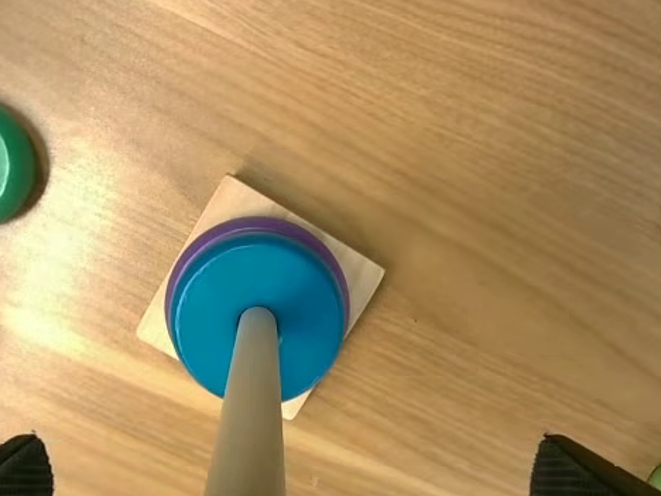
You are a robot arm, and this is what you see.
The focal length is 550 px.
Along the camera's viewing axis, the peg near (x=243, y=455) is 0.093 meters out.
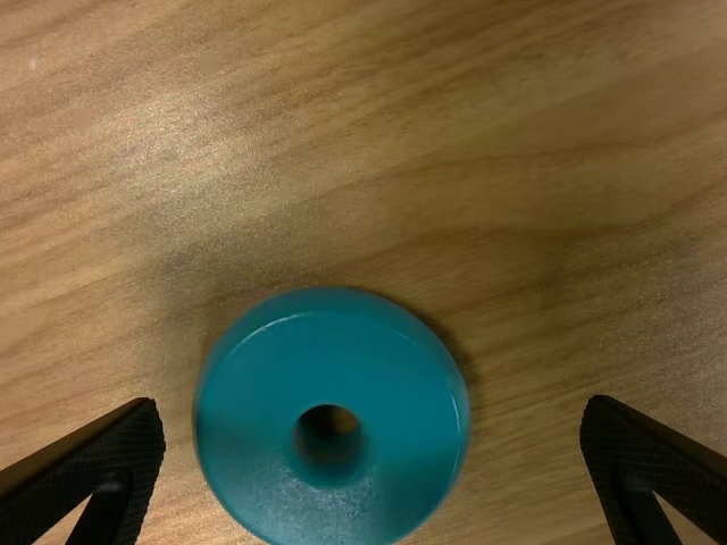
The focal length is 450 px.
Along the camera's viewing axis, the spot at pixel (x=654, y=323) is 0.109 meters out.
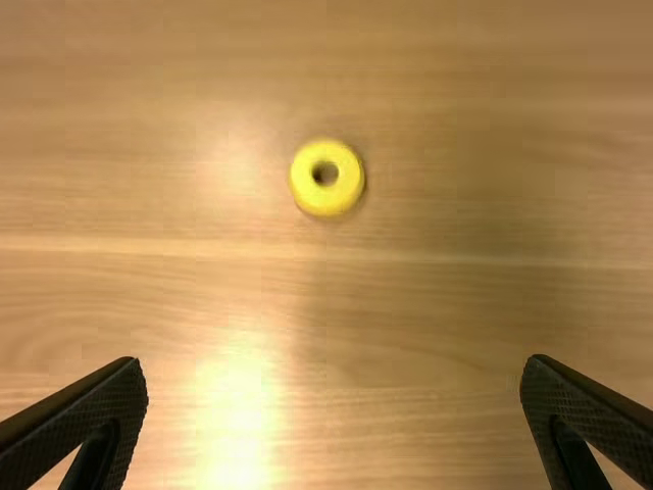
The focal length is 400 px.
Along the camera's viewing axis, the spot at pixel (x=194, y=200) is 0.267 meters out.
